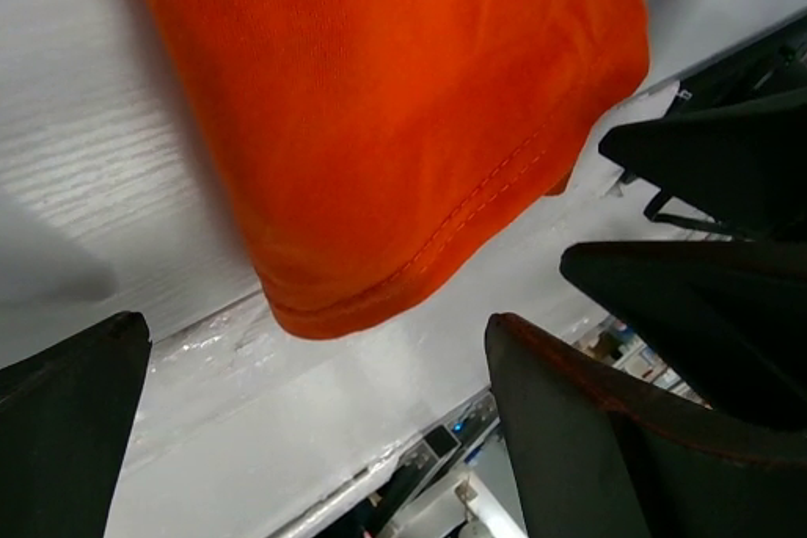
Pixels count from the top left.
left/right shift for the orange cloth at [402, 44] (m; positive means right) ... 0.02
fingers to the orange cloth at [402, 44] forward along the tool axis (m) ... 0.03
